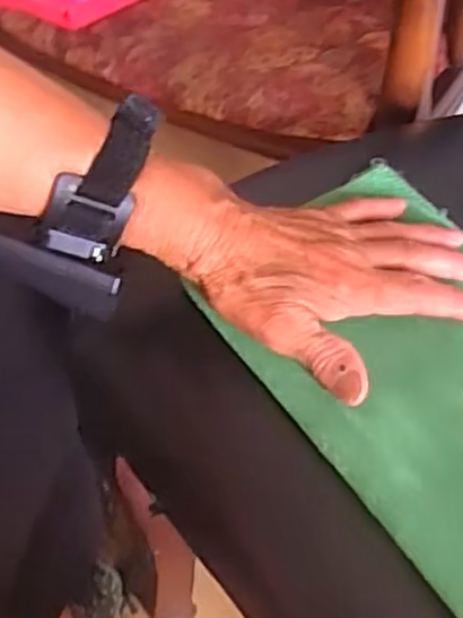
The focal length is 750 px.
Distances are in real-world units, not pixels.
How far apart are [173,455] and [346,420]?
0.128 meters

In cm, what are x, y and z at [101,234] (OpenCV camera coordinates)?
(-6.1, -3.7, 37.0)

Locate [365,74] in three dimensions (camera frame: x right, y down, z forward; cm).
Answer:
(12.8, -22.7, 69.9)

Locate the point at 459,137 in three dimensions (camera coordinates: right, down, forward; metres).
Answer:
(0.189, -0.143, 0.601)

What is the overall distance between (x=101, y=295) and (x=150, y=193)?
0.220ft

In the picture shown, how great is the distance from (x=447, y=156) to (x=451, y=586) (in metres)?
0.399

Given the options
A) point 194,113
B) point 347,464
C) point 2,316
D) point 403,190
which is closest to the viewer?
point 347,464

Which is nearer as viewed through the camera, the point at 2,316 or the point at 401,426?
the point at 401,426

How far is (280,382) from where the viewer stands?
381 millimetres

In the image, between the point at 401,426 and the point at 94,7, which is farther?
the point at 94,7

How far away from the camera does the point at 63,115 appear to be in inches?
14.12

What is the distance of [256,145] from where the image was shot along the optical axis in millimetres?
753

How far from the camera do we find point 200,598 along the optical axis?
32.24 inches

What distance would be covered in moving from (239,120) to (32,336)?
0.291 metres

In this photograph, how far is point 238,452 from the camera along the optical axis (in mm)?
411

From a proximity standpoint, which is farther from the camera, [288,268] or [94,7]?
[94,7]

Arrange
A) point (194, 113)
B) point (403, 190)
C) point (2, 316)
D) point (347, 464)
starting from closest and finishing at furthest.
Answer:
point (347, 464) → point (403, 190) → point (2, 316) → point (194, 113)

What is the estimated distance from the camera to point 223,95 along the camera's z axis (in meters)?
0.737

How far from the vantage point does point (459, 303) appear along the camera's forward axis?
1.307ft

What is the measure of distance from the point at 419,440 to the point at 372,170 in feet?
0.675

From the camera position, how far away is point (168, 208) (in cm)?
37.0

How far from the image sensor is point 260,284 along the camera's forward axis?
374mm

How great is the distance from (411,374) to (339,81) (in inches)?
16.18
